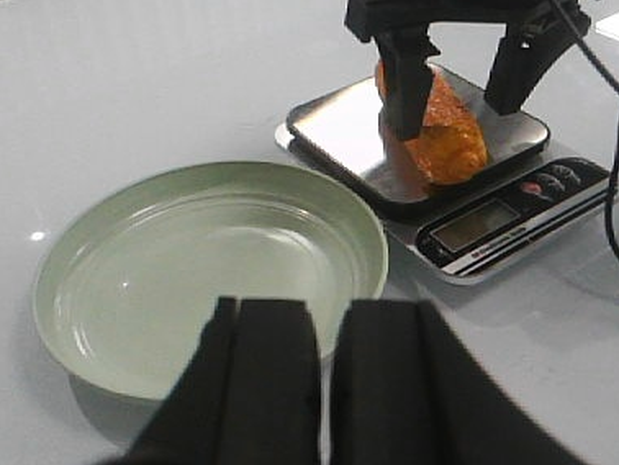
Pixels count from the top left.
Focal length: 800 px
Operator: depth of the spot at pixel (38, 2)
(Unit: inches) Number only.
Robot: 32.9
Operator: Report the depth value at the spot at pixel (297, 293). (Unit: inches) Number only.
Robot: 18.1
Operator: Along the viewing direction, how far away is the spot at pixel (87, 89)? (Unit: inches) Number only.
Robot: 26.9
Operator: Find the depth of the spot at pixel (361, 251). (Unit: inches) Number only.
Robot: 18.4
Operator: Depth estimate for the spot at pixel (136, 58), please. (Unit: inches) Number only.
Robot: 28.5
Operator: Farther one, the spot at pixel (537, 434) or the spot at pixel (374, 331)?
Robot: spot at pixel (374, 331)
